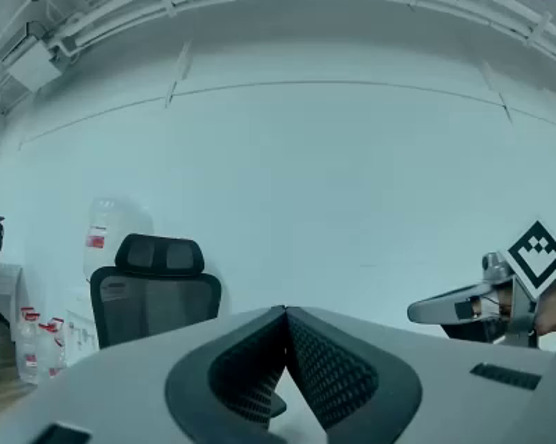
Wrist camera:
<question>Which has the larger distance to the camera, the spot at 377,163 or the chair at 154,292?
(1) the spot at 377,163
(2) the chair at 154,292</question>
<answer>1</answer>
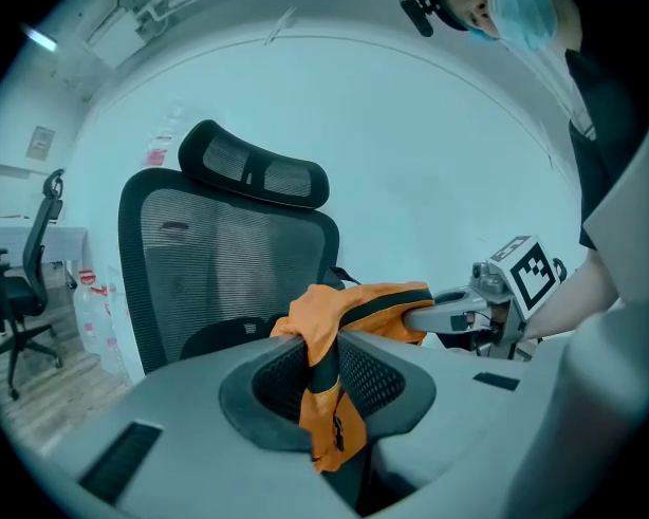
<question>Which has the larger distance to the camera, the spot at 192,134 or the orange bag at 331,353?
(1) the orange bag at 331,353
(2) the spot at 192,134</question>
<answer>2</answer>
